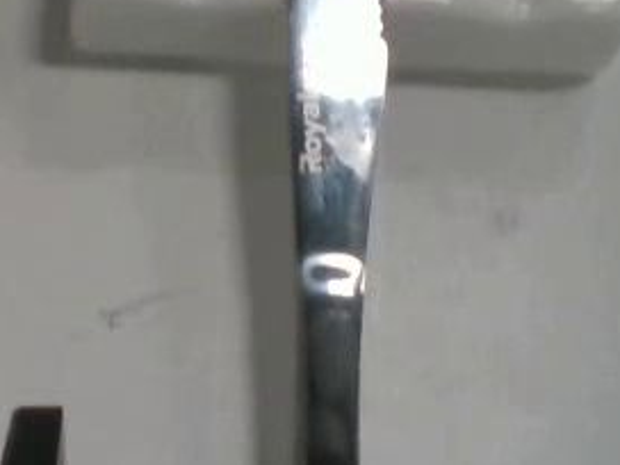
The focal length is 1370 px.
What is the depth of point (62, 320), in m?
0.249
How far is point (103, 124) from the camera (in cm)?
26.3
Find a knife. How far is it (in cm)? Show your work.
Position in the image: (338, 58)
Endpoints: (295, 175), (372, 175)
Span in pixels = 372 − 295 = 77 px
Actual span ≈ 1.4 cm
Depth = focal length × actual span / span in pixels = 1370 × 1.4 / 77 = 24.9 cm
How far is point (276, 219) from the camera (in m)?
0.260
